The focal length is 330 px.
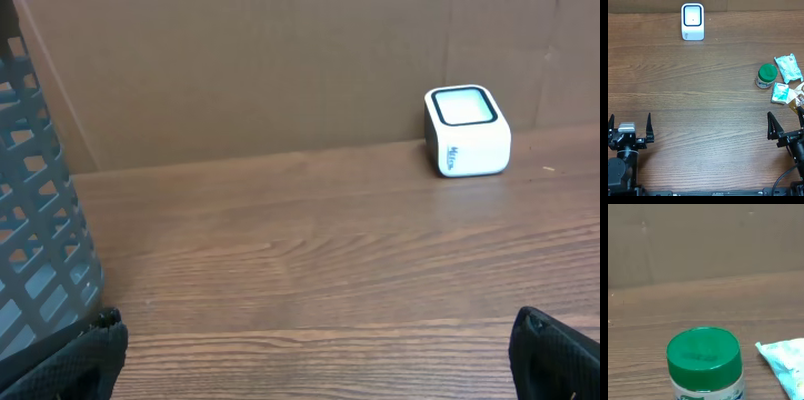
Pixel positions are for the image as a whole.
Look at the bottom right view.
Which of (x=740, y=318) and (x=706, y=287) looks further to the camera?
(x=706, y=287)

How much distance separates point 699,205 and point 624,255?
17.5cm

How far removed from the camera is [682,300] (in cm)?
57.0

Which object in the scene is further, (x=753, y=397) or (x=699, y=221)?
(x=699, y=221)

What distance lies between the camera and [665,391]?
14.68 inches

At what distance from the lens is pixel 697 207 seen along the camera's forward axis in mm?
575

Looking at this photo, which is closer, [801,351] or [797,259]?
[801,351]

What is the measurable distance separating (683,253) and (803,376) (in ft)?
1.143

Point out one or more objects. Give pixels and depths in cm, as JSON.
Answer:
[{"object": "green-lidded jar", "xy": [707, 381], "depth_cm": 27.4}]

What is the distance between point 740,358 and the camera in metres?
0.294

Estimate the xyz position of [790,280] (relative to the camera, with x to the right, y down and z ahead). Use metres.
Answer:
(0.137, -0.036, 0.588)

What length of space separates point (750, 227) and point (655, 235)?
0.551 feet

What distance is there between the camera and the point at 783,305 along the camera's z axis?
518mm

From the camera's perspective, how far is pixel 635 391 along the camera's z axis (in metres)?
0.376

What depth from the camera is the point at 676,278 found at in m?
0.643

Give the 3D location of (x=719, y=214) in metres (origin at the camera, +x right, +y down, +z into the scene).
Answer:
(0.021, -0.152, 0.579)

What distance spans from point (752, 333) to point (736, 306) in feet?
0.261

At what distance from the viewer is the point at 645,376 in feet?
1.307
